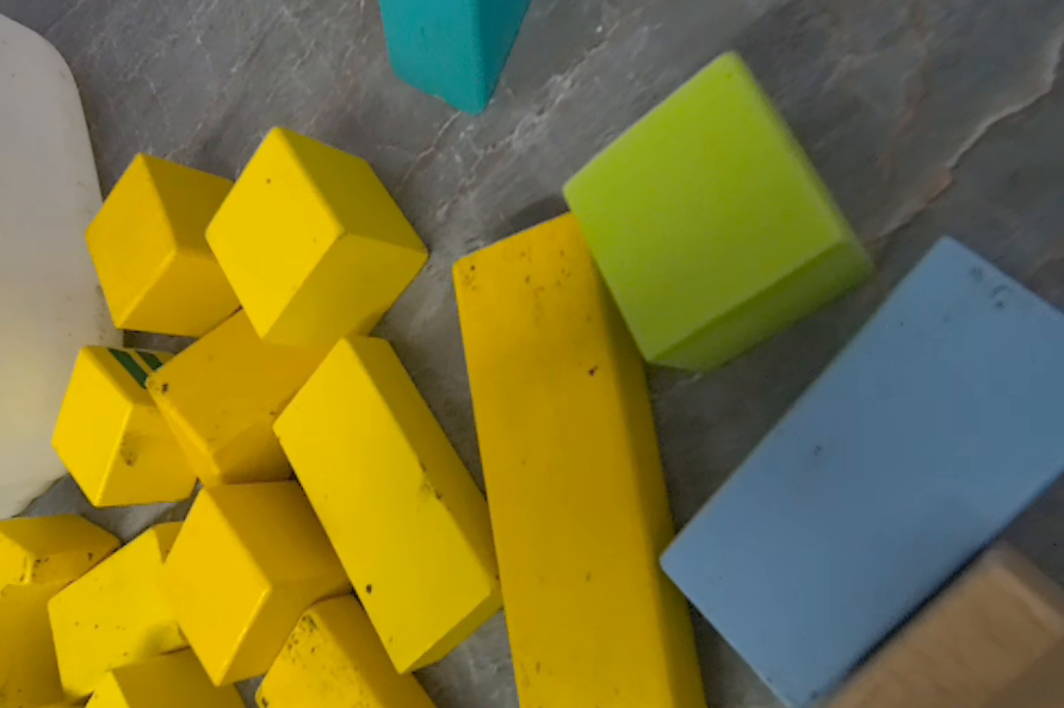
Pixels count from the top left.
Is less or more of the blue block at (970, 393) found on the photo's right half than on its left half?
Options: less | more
more
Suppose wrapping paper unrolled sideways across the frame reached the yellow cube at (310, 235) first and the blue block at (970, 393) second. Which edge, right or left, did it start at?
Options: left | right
left
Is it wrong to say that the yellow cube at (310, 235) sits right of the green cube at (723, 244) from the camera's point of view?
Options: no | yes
yes
